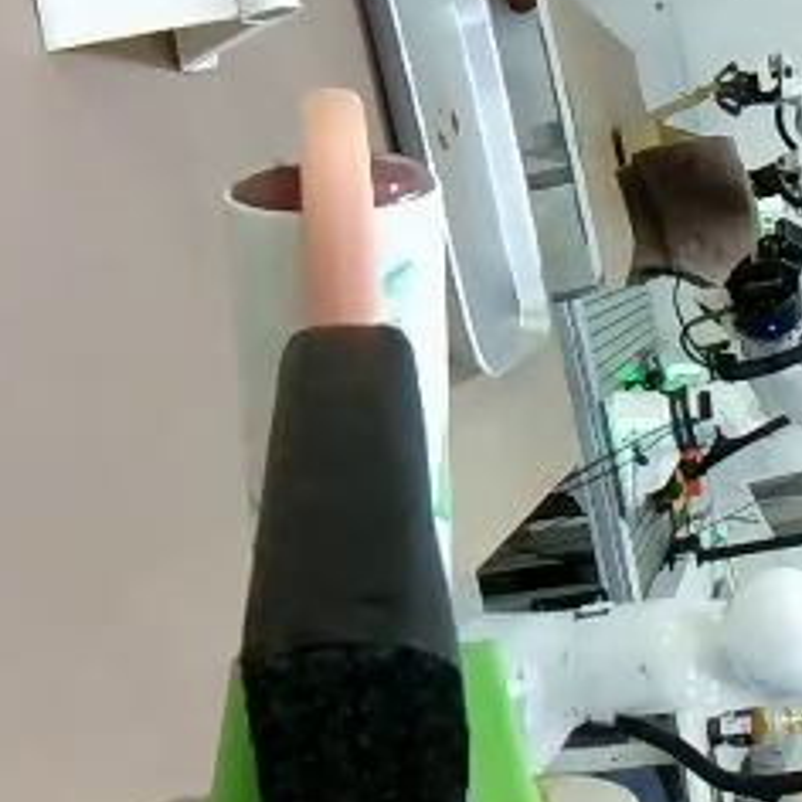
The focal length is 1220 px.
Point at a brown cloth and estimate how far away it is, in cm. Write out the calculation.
Position in the image: (691, 198)
Endpoints: (630, 218), (752, 205)
Apparent size = √((752 − 630)² + (218 − 205)²) = 123 px
Physical size ≈ 11.4 cm
Depth = focal length × physical size ÷ apparent size = 1220 × 11.4 ÷ 123 = 113.1 cm
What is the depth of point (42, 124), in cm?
48.8
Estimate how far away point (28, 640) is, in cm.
43.1
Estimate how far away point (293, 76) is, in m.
0.74
